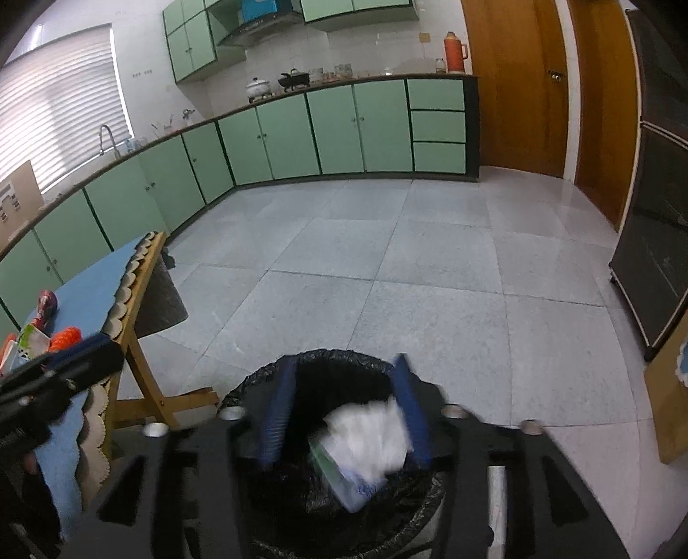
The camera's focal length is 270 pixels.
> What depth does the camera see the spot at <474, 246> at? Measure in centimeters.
109.6 cm, roughly.
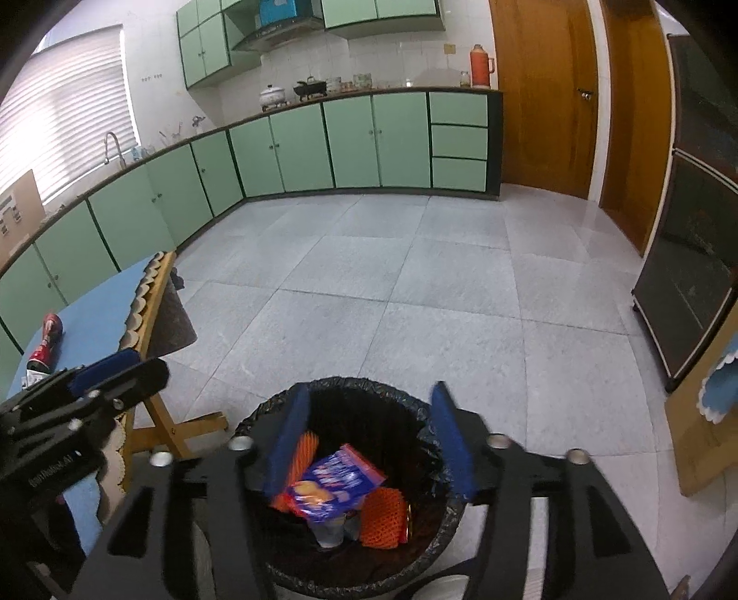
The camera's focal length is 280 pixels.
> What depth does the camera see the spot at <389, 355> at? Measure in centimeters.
85.1 cm, roughly.
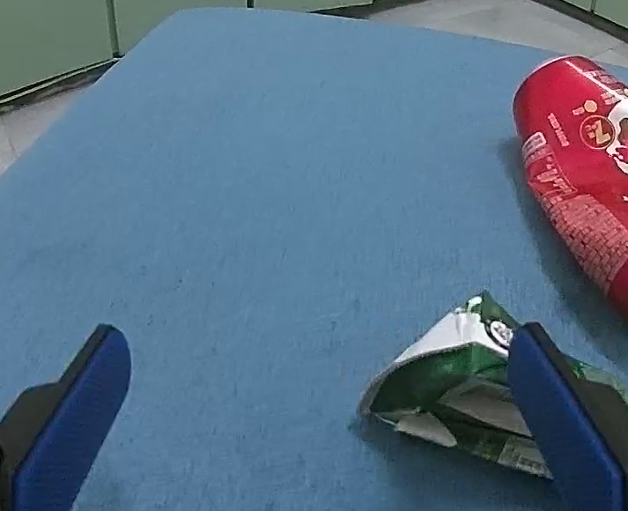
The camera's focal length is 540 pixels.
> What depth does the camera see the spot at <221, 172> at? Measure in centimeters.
25.5 cm, roughly.
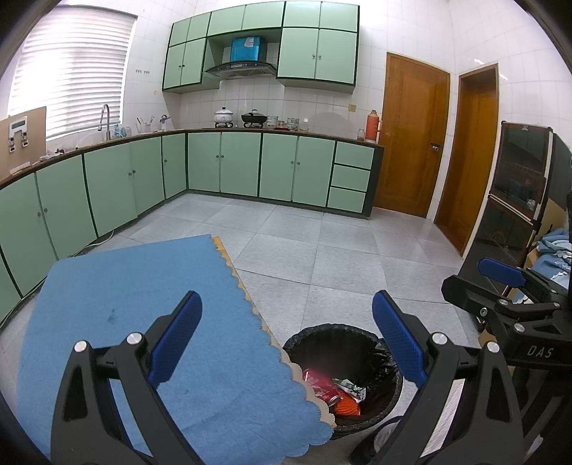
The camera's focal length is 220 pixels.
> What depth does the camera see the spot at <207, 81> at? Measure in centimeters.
204.5 cm, roughly.
